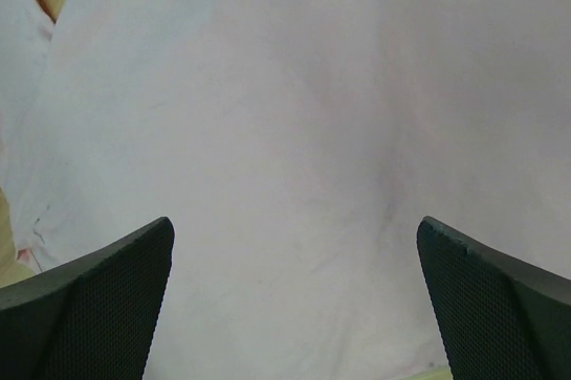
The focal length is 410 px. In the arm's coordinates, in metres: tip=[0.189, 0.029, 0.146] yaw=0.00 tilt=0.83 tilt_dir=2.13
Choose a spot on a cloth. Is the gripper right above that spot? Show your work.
Cloth: at (293, 90)
Spot straight below the gripper: (402, 170)
Gap right in the image ≈ -0.081 m
Gap up in the image ≈ 0.052 m
Image right, in the arm's axes = (cos(yaw), sin(yaw)) = (cos(0.00), sin(0.00)) = (1.000, 0.000)
Image up, in the arm's axes = (-sin(yaw), cos(yaw)) = (0.000, 1.000)
Move = gap right * image right + gap up * image up = -0.081 * (1.000, 0.000) + 0.052 * (0.000, 1.000) = (-0.081, 0.052) m
Goal = tip + move = (0.189, 0.029) + (-0.081, 0.052) = (0.108, 0.081) m
Distance to move = sqrt((-0.081)^2 + 0.052^2) = 0.096 m
Lined up (within 0.02 m)? 0.096 >= 0.02, so no
